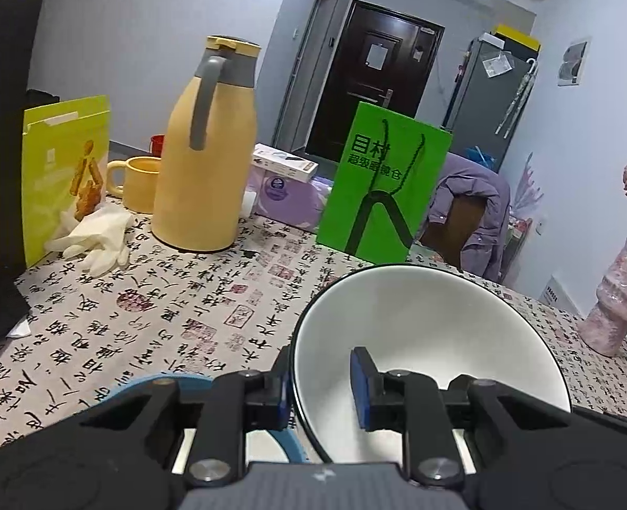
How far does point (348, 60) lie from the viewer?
15.055ft

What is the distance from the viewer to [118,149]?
3.072 metres

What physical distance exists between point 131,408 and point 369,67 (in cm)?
516.0

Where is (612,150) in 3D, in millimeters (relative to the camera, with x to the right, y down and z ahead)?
(1353, -480, 1354)

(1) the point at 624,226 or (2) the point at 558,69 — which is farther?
(2) the point at 558,69

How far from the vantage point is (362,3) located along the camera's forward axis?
167.14 inches

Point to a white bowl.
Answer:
(433, 346)

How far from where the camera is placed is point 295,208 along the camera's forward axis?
76.7 cm

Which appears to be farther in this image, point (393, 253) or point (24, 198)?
point (393, 253)

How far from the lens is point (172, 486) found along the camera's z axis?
0.053m

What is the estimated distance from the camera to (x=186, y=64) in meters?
2.734

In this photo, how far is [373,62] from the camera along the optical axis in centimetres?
454.4

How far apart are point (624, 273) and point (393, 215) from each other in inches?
20.15

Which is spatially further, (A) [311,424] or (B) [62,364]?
(B) [62,364]

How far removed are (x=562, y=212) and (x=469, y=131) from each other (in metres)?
1.465

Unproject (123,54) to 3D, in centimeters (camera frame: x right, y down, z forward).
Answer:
(-163.1, -170.7, 275.8)

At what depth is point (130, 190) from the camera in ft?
2.113

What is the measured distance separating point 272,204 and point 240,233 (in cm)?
11.9
